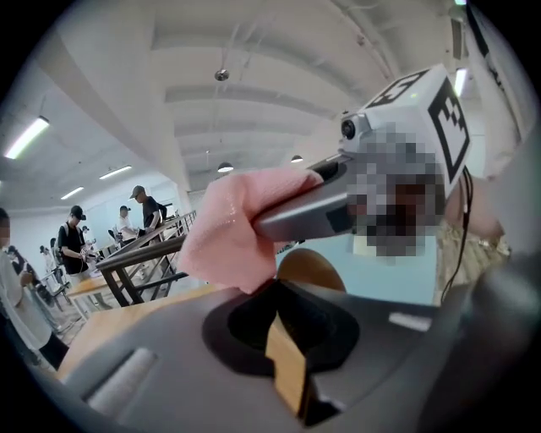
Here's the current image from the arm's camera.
Which sits further from the lens, the spot at (196, 183) or the spot at (322, 130)?
Answer:
Seen from the camera, of the spot at (322, 130) and the spot at (196, 183) the further one is the spot at (196, 183).
Depth to the spot at (167, 271), please.
Answer:
Relative to the camera, the spot at (167, 271) sits at a depth of 1.55 m.
Estimate the camera's range to the spot at (204, 122).
Answer:
The depth of the spot at (204, 122) is 3.09 m.
